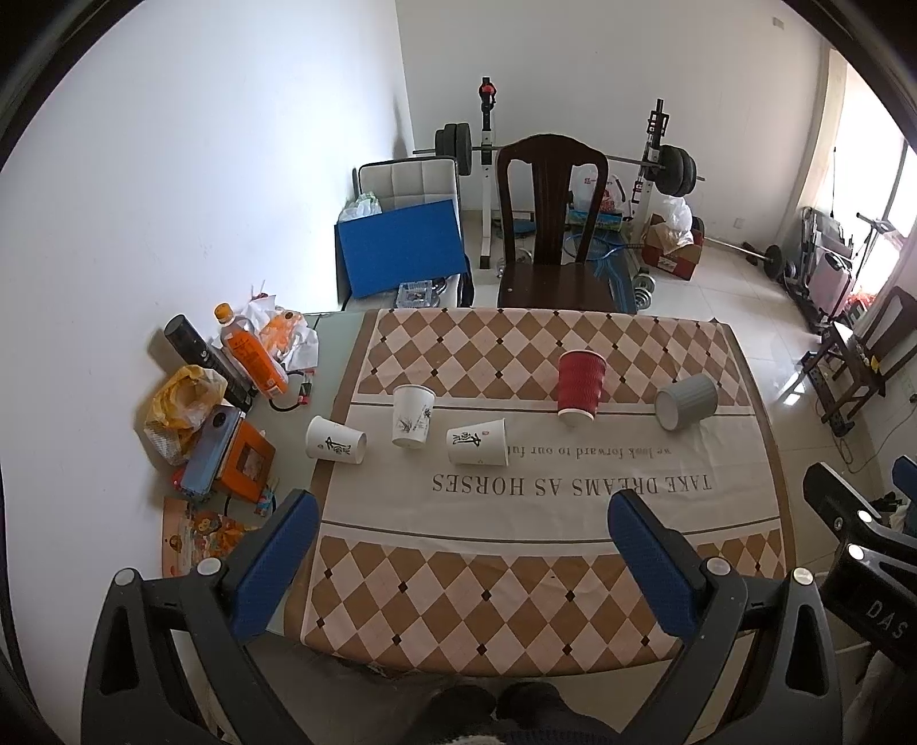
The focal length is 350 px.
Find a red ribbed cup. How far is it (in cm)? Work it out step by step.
Location: (580, 385)
Edge pixels: (577, 424), (583, 349)
Span in pixels = sqrt((583 - 577)^2 + (424 - 349)^2) = 75 px
True span: about 12.6 cm
Distance from the camera = focal length * true span / span in pixels = 350 * 12.6 / 75 = 58.8 cm
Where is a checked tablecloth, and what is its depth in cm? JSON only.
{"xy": [516, 579], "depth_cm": 44.7}
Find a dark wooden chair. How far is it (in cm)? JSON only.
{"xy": [550, 230], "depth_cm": 123.7}
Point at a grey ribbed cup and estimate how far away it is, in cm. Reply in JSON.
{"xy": [686, 401], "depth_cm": 50.4}
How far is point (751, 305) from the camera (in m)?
1.742
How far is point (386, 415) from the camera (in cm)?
62.0
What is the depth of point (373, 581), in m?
0.454
